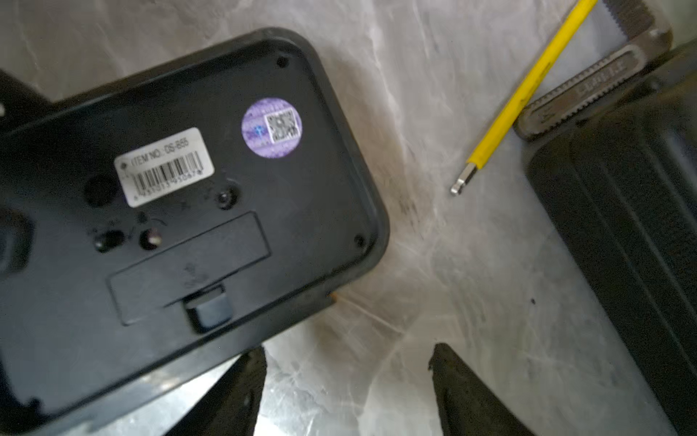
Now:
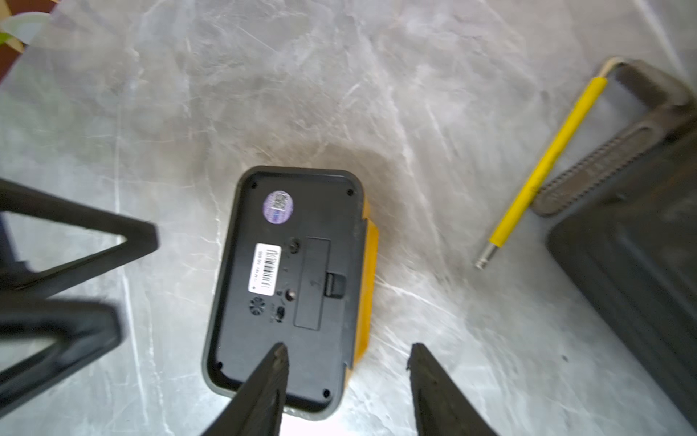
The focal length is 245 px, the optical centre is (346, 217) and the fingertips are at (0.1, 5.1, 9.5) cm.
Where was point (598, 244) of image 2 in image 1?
[623, 144]
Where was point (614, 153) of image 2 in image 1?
[602, 75]
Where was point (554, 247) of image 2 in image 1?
[534, 174]
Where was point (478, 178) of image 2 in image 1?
[460, 84]
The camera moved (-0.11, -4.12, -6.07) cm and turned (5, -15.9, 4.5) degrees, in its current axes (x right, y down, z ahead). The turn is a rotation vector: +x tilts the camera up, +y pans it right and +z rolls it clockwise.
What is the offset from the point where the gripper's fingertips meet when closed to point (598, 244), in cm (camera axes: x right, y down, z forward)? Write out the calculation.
Match in image 1: (623, 144)
Lens distortion: small
Without the rotation = (623, 144) rotated by (-5, 15.9, -4.5) degrees = (828, 101)
Shift in x = 828 - 598 = 230 px
Pixels from centre = 828 - 346 = 482 px
Depth = (focal length * move right - pixels from centre * move ahead) / shift = (245 * (-0.11) - 482 * (-6.07)) / 230 = (-26.95 - (-2925.74)) / 230 = 2898.79 / 230 = 12.6 cm
Right of the camera = (x - centre x) * depth / focal length = (598 - 346) * 12.6 / 245 = 13.0 cm
Down from the camera = (y - centre y) * depth / focal length = (244 - 217) * 12.6 / 245 = 1.4 cm
From the fingertips = (right, down, depth) - fingertips = (13.0, 1.4, 12.6) - (0.1, 5.1, 9.5) = (12.9, -3.7, 3.1) cm
Between the fingers? no
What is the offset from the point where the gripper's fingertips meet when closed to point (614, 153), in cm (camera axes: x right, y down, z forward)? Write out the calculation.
Match in image 1: (602, 75)
Lens distortion: small
Without the rotation = (602, 75) rotated by (-5, 15.9, -4.5) degrees = (761, 18)
Shift in x = 761 - 614 = 147 px
Pixels from centre = 761 - 346 = 415 px
Depth = (focal length * move right - pixels from centre * move ahead) / shift = (245 * (-0.11) - 415 * (-6.07)) / 147 = (-26.95 - (-2519.05)) / 147 = 2492.1 / 147 = 17.0 cm
Right of the camera ≈ 18.6 cm
Down from the camera ≈ -4.1 cm
From the fingertips = (right, down, depth) - fingertips = (18.6, -4.1, 17.0) - (0.1, 5.1, 9.5) = (18.5, -9.2, 7.5) cm
Between the fingers? no
